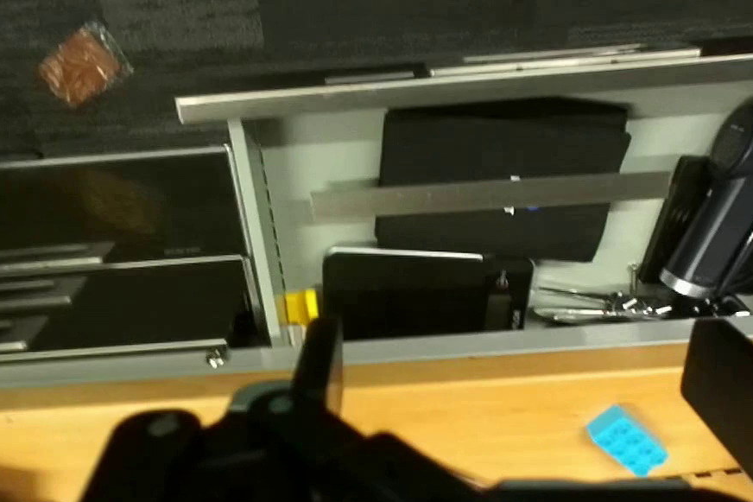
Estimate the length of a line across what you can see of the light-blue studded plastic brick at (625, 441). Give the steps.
True span ~ 7.0 cm
Endpoints: (598, 416), (653, 467)
Span in pixels = sqrt((653 - 598)**2 + (467 - 416)**2) = 75 px
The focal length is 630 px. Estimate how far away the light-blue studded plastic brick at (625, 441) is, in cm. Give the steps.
Distance = focal length * true span / span in pixels = 630 * 7.0 / 75 = 58.8 cm
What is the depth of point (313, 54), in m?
1.241
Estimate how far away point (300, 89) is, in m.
0.496
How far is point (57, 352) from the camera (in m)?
0.613
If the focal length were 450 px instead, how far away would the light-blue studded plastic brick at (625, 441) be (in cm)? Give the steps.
Distance = focal length * true span / span in pixels = 450 * 7.0 / 75 = 42.0 cm
